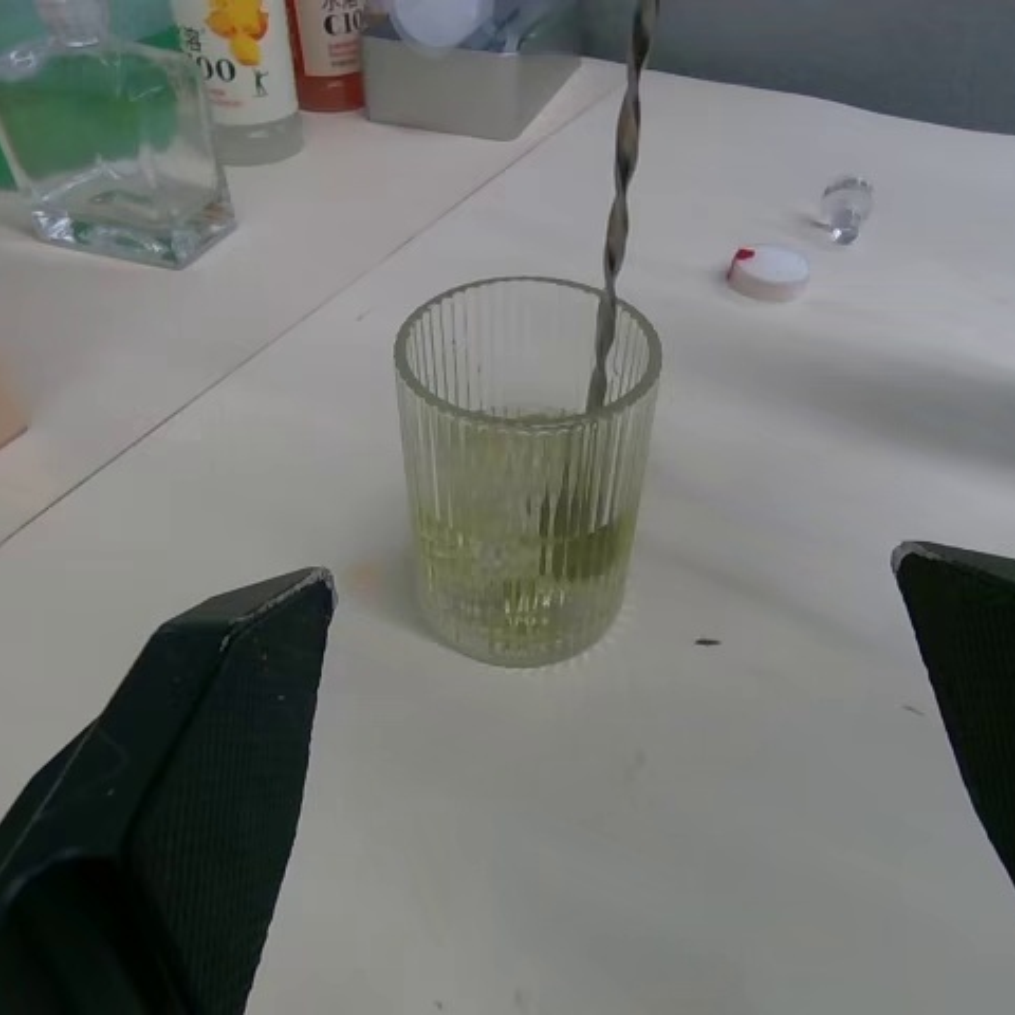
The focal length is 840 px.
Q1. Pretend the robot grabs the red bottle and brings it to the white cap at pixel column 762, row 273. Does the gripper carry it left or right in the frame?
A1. right

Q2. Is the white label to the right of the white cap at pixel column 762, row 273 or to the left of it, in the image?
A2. left

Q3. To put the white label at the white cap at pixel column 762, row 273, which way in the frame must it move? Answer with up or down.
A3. down

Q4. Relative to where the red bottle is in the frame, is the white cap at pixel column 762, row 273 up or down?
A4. down

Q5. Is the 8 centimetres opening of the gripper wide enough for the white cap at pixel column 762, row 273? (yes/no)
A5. yes

